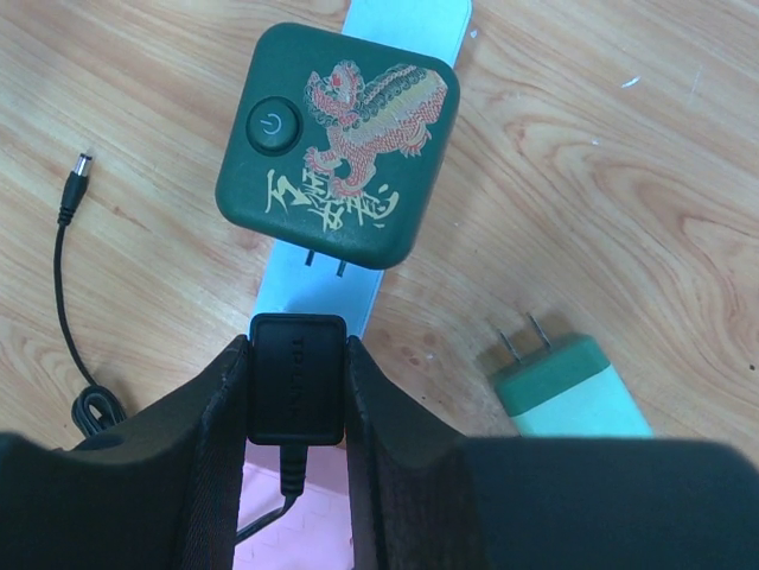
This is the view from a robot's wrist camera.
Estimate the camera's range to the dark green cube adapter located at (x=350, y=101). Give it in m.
Approximately 0.131m.
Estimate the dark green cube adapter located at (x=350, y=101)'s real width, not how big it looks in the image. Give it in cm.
About 5.5cm.
